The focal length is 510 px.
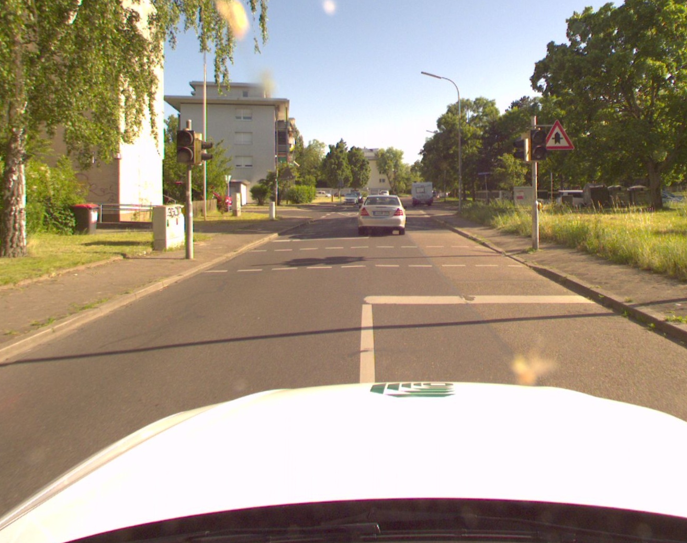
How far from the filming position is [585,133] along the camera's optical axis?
28401 mm

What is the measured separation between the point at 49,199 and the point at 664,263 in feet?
57.5

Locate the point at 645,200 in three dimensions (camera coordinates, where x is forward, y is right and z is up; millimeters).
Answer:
(31972, 20605, 4652)

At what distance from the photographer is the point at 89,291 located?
8.86 meters

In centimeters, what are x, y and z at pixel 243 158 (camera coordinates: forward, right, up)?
(6029, -1144, 1324)

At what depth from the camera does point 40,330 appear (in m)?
6.38

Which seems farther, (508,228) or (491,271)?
(508,228)

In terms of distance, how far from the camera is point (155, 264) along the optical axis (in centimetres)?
1184

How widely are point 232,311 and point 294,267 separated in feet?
12.8

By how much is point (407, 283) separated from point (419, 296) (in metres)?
1.11

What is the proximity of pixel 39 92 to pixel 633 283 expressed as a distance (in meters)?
11.9

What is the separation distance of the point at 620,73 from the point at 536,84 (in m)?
4.58

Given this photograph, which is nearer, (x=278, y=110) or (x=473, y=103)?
(x=473, y=103)

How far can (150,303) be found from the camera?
8057 millimetres

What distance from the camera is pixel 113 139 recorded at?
38.7 ft

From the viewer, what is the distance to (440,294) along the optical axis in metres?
7.77

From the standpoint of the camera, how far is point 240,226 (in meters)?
24.1

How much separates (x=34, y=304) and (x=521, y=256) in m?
9.40

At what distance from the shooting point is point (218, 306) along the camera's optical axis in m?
7.56

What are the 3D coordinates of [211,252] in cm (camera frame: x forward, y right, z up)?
(1408, -341, 55)

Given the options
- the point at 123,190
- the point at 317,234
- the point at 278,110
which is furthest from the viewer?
the point at 278,110

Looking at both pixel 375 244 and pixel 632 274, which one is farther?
pixel 375 244

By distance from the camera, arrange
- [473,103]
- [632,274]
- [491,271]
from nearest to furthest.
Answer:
[632,274], [491,271], [473,103]
